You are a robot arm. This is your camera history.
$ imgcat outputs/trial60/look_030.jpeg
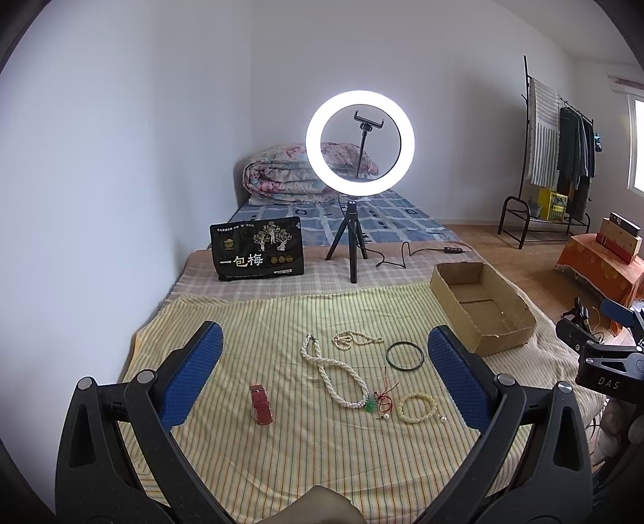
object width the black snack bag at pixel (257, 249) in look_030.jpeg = 5.8 in
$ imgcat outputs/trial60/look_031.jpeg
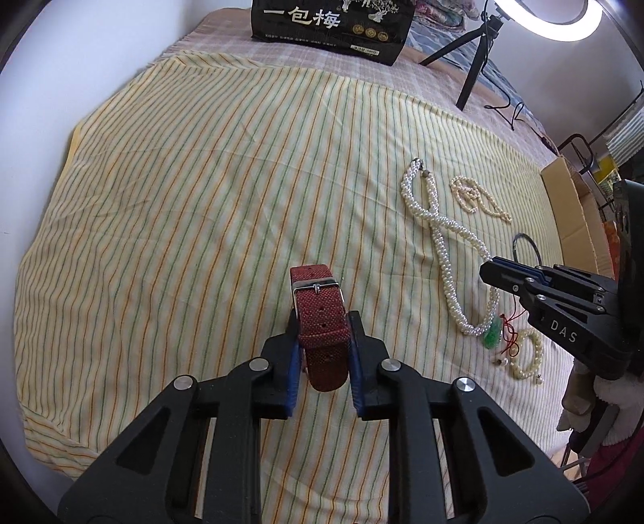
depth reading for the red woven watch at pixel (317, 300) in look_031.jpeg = 3.9 in
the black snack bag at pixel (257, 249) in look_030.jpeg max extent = 9.3 in
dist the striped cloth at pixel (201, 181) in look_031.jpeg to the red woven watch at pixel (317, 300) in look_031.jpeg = 5.1 in
